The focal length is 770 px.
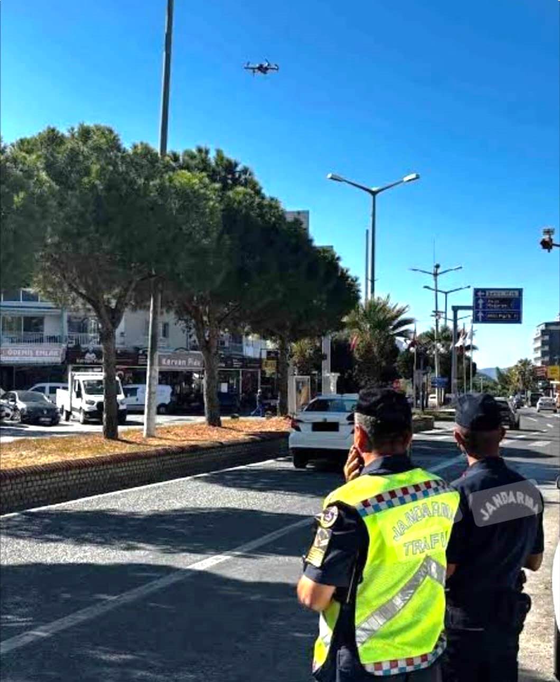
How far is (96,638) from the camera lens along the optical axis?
551 cm

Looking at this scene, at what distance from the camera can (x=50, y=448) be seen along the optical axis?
1451 centimetres

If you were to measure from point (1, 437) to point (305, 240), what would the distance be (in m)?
11.8

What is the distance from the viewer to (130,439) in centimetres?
1680

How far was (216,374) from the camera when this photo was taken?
2203cm

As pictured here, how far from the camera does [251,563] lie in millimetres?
7785

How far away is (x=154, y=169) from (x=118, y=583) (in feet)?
32.4

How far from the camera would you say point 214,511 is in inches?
427

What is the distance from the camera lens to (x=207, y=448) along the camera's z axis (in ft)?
52.7

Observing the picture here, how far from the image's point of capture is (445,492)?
2670 mm

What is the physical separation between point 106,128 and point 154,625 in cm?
1184

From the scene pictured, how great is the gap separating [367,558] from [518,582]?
0.99 metres

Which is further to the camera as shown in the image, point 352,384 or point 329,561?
point 352,384

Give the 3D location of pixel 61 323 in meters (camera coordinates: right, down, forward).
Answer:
(-14.66, -1.15, 51.69)

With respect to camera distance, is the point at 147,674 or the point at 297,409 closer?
the point at 147,674

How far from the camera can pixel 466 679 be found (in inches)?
113

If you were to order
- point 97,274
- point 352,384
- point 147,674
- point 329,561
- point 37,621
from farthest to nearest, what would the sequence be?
point 352,384 → point 97,274 → point 37,621 → point 147,674 → point 329,561

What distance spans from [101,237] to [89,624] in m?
9.03

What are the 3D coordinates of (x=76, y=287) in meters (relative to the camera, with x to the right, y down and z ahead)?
(-4.18, -1.09, 15.82)

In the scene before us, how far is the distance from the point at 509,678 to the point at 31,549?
6621 mm

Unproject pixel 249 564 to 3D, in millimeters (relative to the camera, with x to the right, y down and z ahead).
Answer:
(-306, 2249, 7762)

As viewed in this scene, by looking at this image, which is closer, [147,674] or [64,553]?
[147,674]

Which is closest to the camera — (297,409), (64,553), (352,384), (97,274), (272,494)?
(64,553)
